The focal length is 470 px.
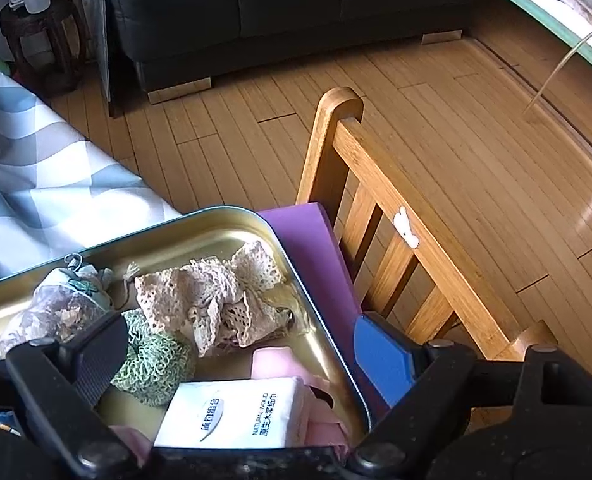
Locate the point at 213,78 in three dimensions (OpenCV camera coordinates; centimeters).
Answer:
(-19.6, -39.1, 108.5)

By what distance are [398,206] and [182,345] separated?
0.153 m

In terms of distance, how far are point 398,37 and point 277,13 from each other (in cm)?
38.7

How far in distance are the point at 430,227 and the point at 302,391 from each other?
12.0 centimetres

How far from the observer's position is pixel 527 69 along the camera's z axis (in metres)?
1.177

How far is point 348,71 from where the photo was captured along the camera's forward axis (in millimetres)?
1119

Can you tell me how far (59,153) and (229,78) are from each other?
710 mm

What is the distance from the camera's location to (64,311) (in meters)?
0.259

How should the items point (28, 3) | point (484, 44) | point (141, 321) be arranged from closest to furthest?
1. point (141, 321)
2. point (28, 3)
3. point (484, 44)

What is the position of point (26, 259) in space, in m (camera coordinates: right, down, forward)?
(-0.222, 0.019, 0.346)

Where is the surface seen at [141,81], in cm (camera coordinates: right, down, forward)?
(-33.3, -34.6, 95.3)

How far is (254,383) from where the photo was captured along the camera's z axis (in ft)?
0.746

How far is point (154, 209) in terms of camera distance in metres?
0.358

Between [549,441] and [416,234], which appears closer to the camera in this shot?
[549,441]

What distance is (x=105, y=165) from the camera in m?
0.424

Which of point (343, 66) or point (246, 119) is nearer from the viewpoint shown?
point (246, 119)

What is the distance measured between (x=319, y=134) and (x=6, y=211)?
276 millimetres

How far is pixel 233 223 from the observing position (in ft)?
1.074

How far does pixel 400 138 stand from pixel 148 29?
0.567 m

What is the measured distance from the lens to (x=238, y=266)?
11.94 inches

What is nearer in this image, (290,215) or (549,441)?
(549,441)

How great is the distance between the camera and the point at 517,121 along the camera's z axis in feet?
3.402

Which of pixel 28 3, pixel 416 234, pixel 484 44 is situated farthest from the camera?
pixel 484 44
